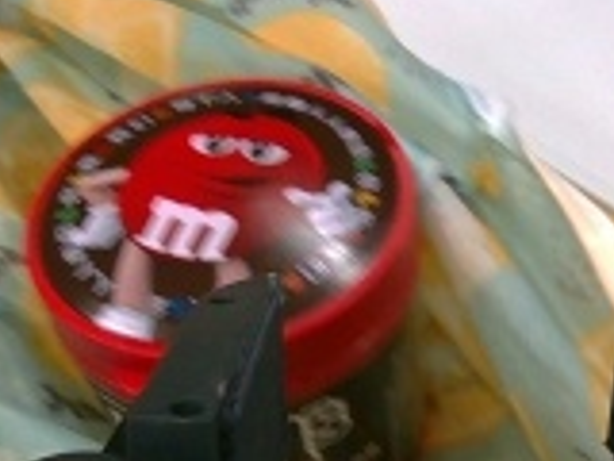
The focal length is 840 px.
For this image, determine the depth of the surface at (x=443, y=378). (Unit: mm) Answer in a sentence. From where the picture was taken, the surface at (x=443, y=378) is about 180 mm away.
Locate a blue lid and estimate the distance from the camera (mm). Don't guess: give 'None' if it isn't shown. None
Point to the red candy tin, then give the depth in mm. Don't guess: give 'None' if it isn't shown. (x=220, y=232), 131 mm
